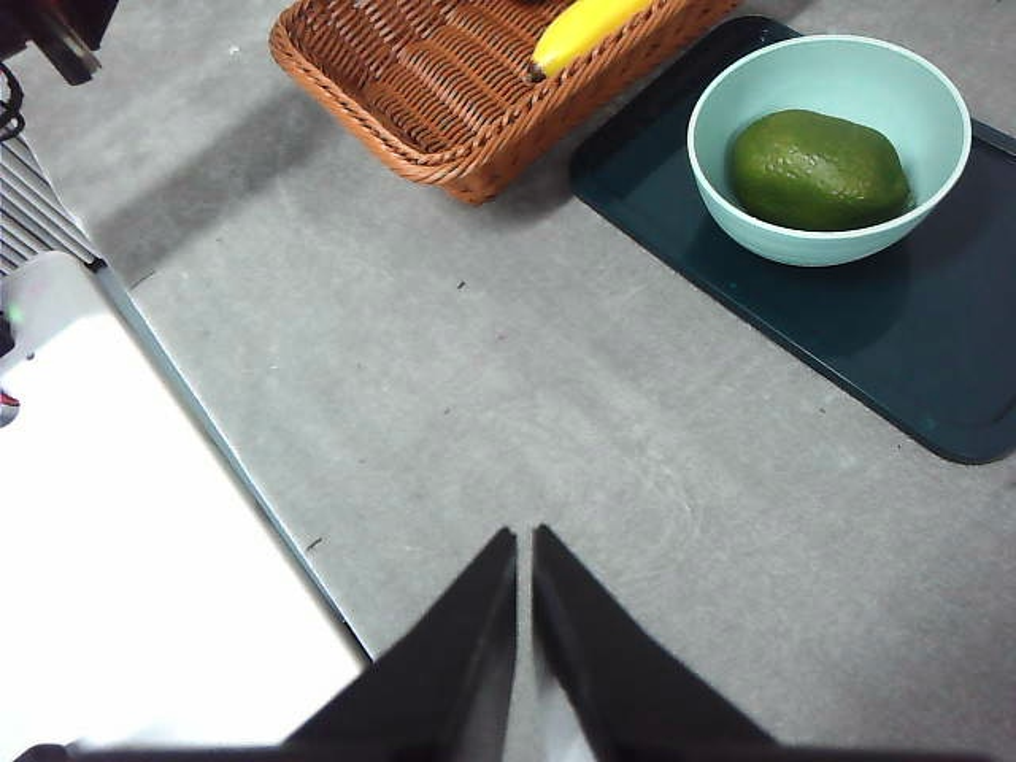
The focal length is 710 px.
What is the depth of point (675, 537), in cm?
31.8
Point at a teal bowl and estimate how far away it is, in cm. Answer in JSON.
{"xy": [748, 86], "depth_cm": 35.9}
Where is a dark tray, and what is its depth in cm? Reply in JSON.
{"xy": [889, 350], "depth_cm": 33.1}
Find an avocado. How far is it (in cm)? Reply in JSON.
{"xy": [819, 169], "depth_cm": 32.6}
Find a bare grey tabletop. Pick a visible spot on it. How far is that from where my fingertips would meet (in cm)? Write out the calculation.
Where the fingertips would meet: pixel (526, 550), depth ≈ 12.3 cm
Bare grey tabletop: pixel (524, 399), depth ≈ 36.3 cm
Forward = object depth - fingertip depth = 36.3 - 12.3 = 24.0 cm
Right of the fingertips ≈ 0.1 cm
Down from the fingertips ≈ -1.9 cm
Straight-line distance = √(forward² + right² + down²) = √(24.0² + 0.1² + (-1.9)²) = 24.1 cm
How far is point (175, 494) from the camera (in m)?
0.382
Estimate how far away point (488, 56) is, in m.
0.463
